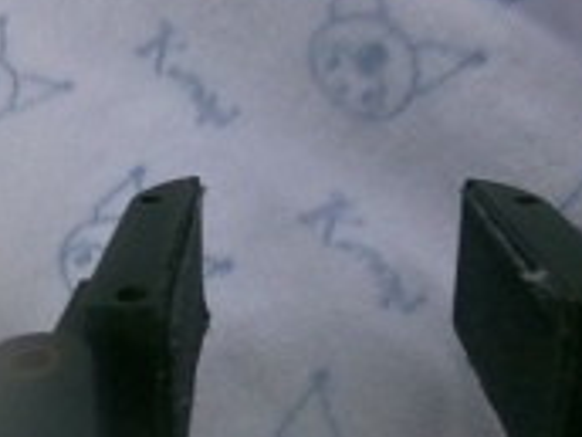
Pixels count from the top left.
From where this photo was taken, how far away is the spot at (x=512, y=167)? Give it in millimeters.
128mm
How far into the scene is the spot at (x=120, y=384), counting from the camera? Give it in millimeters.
73mm
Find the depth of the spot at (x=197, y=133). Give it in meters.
0.147m
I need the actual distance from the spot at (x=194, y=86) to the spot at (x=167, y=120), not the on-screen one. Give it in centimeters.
0.9cm
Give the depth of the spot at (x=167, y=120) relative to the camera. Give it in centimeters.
14.8cm
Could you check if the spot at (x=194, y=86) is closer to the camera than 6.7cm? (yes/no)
no
